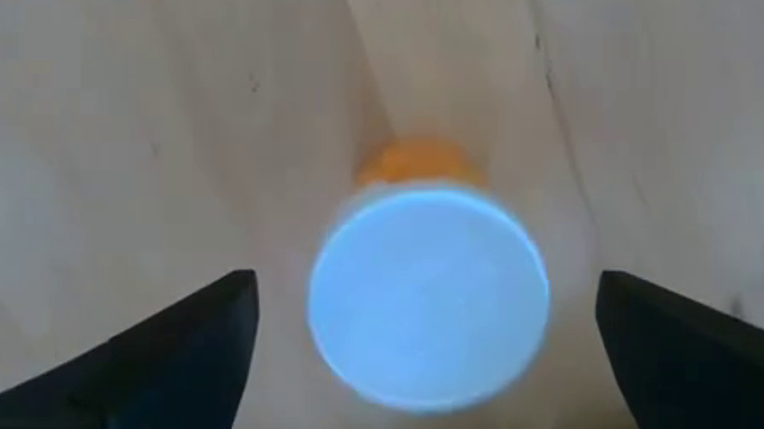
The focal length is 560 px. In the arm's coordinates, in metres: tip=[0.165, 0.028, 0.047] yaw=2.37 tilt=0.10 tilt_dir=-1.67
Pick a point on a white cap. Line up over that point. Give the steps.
White cap: at (430, 290)
Spot straight below the gripper: (435, 296)
Offset right in the picture ≈ -0.001 m
Offset up in the picture ≈ 0.003 m
Picture right, in the arm's axes = (cos(yaw), sin(yaw)) = (cos(2.37), sin(2.37)) = (-0.717, 0.697)
Picture up, in the arm's axes = (-sin(yaw), cos(yaw)) = (-0.697, -0.717)
Move = offset right × picture right + offset up × picture up = -0.001 × (-0.717, 0.697) + 0.003 × (-0.697, -0.717) = (-0.001, -0.003) m
New position = tip + move = (0.165, 0.028) + (-0.001, -0.003) = (0.164, 0.025) m
Length of the move = √((-0.001)² + (-0.003)²) = 0.003 m
Lined up already (within 0.02 m)? 0.003 < 0.02, so yes
